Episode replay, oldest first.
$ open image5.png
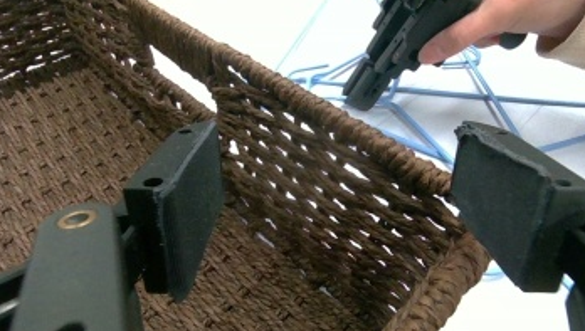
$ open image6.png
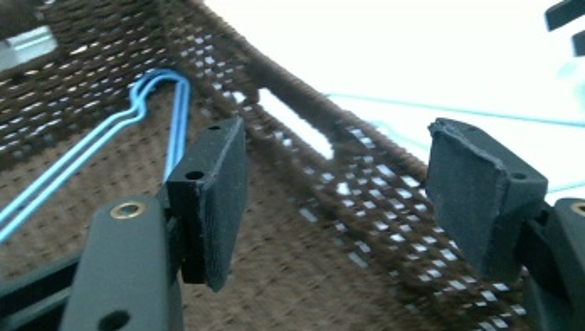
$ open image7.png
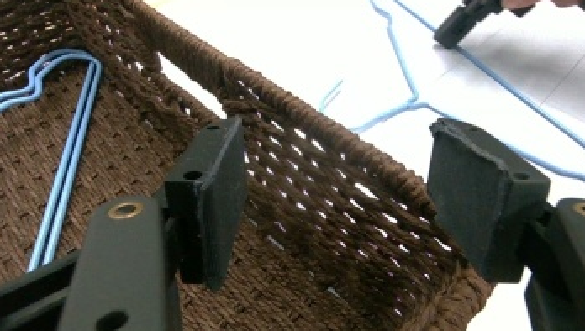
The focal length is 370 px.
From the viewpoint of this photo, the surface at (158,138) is 0.300 m away.
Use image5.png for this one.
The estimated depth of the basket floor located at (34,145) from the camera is 0.285 m.
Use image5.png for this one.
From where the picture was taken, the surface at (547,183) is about 0.071 m away.
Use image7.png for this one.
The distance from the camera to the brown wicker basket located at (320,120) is 0.155 m.
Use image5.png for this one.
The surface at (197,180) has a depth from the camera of 0.093 m.
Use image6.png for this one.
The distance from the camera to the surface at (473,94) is 0.389 m.
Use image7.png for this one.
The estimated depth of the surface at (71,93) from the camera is 0.331 m.
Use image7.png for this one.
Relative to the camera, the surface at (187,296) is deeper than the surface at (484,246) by 0.138 m.
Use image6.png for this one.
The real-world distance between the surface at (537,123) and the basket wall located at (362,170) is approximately 0.261 m.
